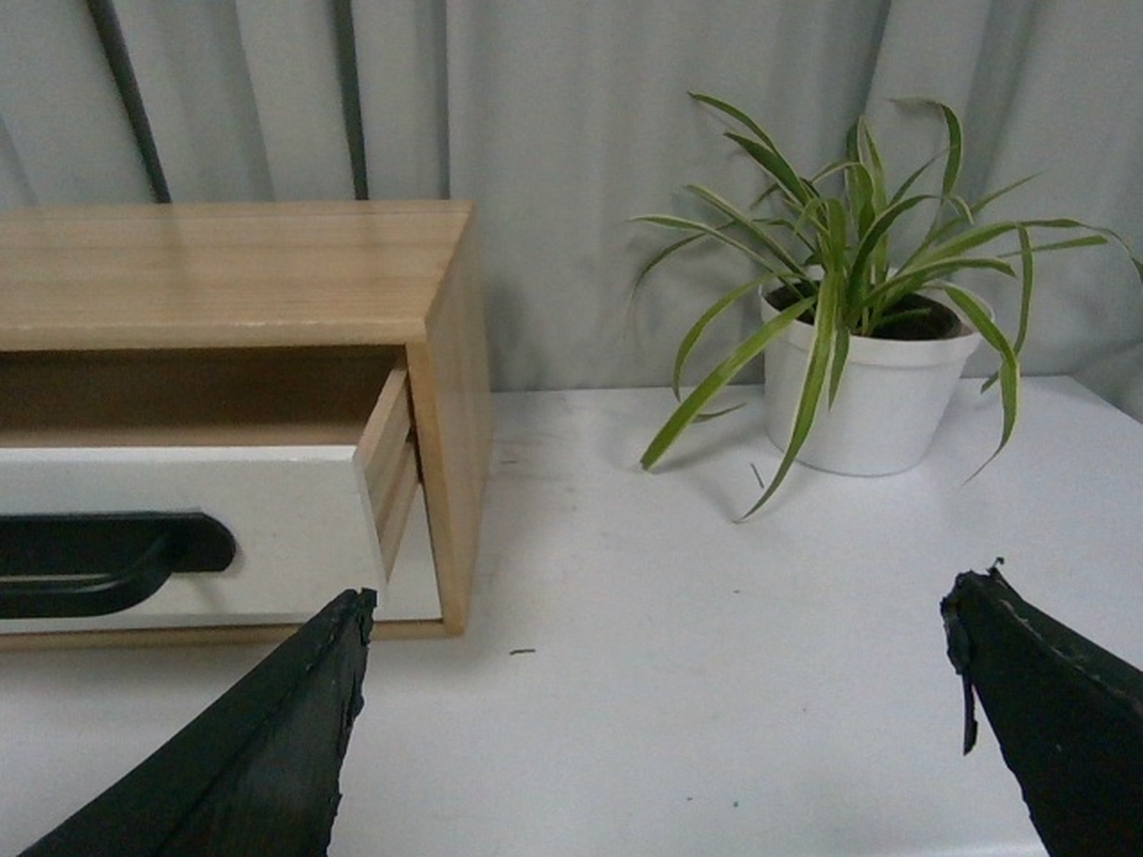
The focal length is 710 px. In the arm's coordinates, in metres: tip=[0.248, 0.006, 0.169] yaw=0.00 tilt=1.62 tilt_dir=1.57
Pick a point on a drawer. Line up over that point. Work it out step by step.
Drawer: at (179, 525)
Going straight down, the gripper lands: below the image
Error right in the image ~ -0.156 m
Error up in the image ~ 0.139 m
Image right, in the arm's axes = (cos(yaw), sin(yaw)) = (cos(0.00), sin(0.00)) = (1.000, 0.000)
Image up, in the arm's axes = (-sin(yaw), cos(yaw)) = (0.000, 1.000)
Move = error right * image right + error up * image up = -0.156 * (1.000, 0.000) + 0.139 * (0.000, 1.000) = (-0.156, 0.139) m
Target = tip + move = (0.248, 0.006) + (-0.156, 0.139) = (0.092, 0.145) m
Length of the move = sqrt((-0.156)**2 + 0.139**2) = 0.209 m
Lined up to begin with (within 0.02 m)? 0.209 >= 0.02, so no
